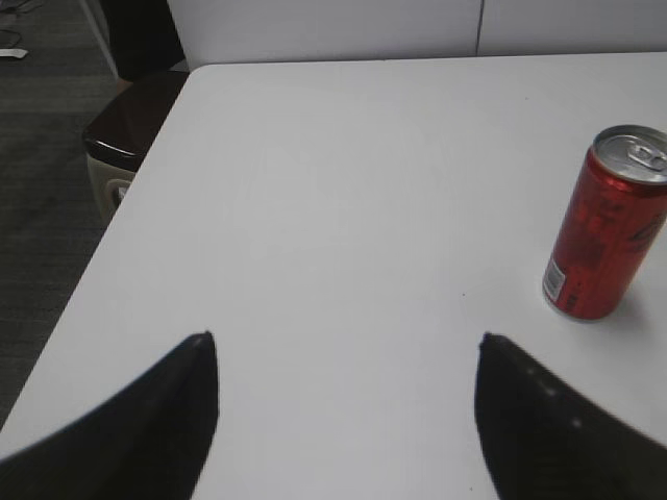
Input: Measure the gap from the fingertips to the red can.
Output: 257 mm.
